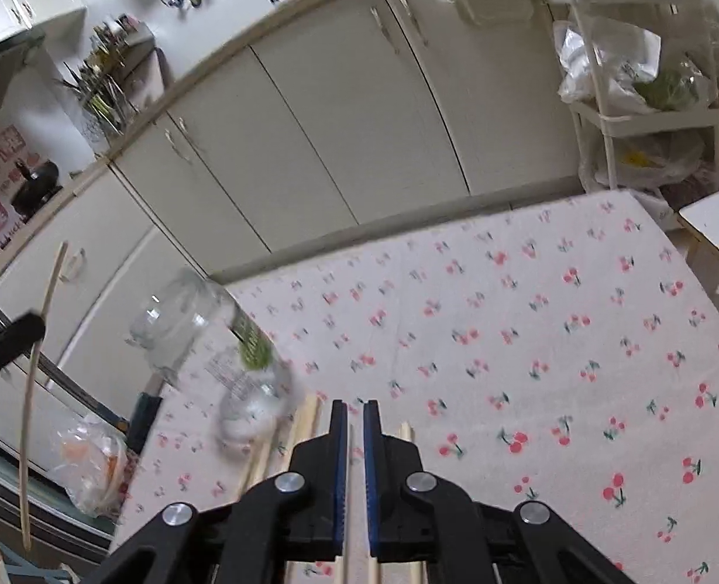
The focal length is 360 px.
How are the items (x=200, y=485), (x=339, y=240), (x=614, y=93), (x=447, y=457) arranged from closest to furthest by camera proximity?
(x=447, y=457) → (x=200, y=485) → (x=614, y=93) → (x=339, y=240)

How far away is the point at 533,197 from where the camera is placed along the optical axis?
0.961 meters

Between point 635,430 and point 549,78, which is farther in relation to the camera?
point 549,78

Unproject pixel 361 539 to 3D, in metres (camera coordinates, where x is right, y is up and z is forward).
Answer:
(0.002, -0.140, 0.171)

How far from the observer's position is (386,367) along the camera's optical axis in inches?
10.15

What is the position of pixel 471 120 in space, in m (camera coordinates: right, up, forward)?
(0.292, 0.455, 0.841)

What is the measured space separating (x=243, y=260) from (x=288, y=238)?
0.247 m

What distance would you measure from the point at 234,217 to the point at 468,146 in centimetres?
82.8

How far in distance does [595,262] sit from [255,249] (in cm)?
125.7

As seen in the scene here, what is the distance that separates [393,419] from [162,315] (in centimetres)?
17.1

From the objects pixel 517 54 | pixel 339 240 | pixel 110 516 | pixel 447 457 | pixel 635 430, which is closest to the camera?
pixel 635 430

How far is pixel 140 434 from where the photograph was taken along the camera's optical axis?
776 mm

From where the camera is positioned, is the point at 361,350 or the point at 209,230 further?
the point at 209,230

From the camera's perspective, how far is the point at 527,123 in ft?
2.619

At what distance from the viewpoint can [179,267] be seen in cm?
136.4

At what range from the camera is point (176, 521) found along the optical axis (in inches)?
2.09

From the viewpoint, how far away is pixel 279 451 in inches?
9.61

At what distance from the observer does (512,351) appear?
21.8 cm

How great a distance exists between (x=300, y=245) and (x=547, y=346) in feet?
3.769

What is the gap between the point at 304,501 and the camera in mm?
69

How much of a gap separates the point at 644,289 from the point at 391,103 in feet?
2.738

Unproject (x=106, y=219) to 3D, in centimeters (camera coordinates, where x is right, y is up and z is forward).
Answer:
(-92.1, 28.9, 106.9)

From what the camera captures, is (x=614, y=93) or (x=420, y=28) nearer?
(x=614, y=93)
